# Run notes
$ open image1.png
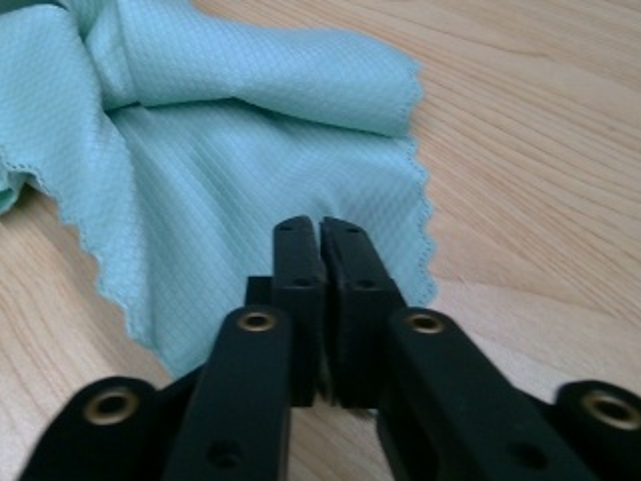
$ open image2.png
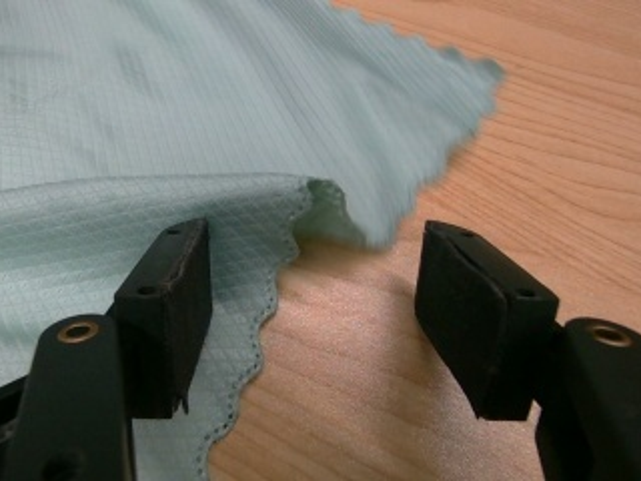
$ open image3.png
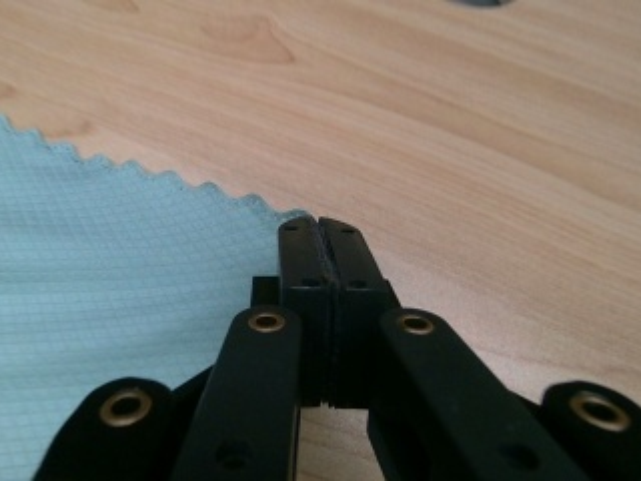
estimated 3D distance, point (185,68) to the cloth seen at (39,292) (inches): 3.6
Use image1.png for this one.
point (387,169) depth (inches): 5.5
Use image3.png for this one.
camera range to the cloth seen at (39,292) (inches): 4.4
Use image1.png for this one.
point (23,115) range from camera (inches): 4.6
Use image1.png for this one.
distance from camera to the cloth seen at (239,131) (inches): 5.6
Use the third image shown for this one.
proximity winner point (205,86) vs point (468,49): point (205,86)
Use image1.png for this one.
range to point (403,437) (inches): 2.7
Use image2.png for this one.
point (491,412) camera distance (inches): 2.9
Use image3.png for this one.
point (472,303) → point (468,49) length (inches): 4.2
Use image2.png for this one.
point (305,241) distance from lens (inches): 4.2
